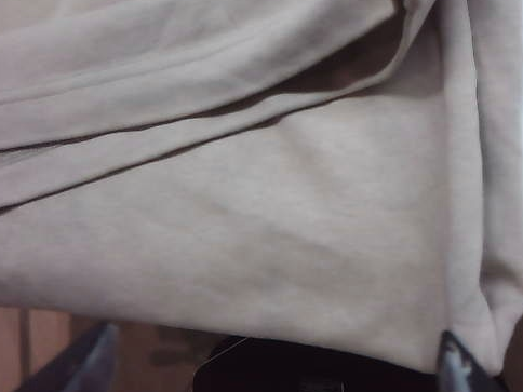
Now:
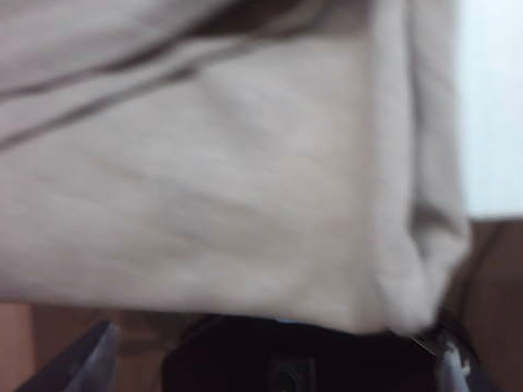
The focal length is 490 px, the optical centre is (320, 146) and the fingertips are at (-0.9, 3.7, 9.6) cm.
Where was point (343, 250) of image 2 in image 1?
[414, 294]
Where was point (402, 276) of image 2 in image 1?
[473, 325]
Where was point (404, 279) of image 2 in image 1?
[475, 327]
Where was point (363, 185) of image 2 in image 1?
[434, 235]
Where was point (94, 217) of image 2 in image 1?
[185, 246]
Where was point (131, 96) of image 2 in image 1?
[222, 140]
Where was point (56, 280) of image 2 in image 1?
[148, 300]
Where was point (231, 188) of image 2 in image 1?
[311, 229]
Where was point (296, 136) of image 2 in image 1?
[373, 185]
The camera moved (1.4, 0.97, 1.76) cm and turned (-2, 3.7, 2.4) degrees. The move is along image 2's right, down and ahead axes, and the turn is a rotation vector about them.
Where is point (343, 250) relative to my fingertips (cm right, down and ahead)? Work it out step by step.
Same point in image 1: (414, 294)
Lens distortion: small
Without the rotation = (414, 294) rotated by (2, -3.7, -2.4) degrees = (386, 271)
Parallax in x = 386 - 343 = 43 px
Pixels from centre = 386 - 320 = 66 px
Depth = (focal length * move right - pixels from centre * move ahead) / parallax = (490 * 1.4 - 66 * 1.76) / 43 = (686 - 116.16) / 43 = 569.84 / 43 = 13.3 cm
Right of the camera = (x - centre x) * depth / focal length = (343 - 320) * 13.3 / 490 = 0.6 cm
Down from the camera = (y - centre y) * depth / focal length = (250 - 146) * 13.3 / 490 = 2.8 cm
Offset = (right, down, depth) - fingertips = (0.6, 2.8, 13.3) - (-0.9, 3.7, 9.6) = (1.5, -0.9, 3.7) cm
Between the fingers? no
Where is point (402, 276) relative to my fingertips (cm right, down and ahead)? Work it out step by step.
Same point in image 1: (473, 325)
Lens distortion: small
Without the rotation = (473, 325) rotated by (2, -3.7, -2.4) degrees = (444, 297)
Parallax in x = 444 - 402 = 42 px
Pixels from centre = 444 - 320 = 124 px
Depth = (focal length * move right - pixels from centre * move ahead) / parallax = (490 * 1.4 - 124 * 1.76) / 42 = (686 - 218.24) / 42 = 467.76 / 42 = 11.1 cm
Right of the camera = (x - centre x) * depth / focal length = (402 - 320) * 11.1 / 490 = 1.9 cm
Down from the camera = (y - centre y) * depth / focal length = (276 - 146) * 11.1 / 490 = 2.9 cm
Offset = (right, down, depth) - fingertips = (1.9, 2.9, 11.1) - (-0.9, 3.7, 9.6) = (2.8, -0.8, 1.5) cm
Between the fingers? no
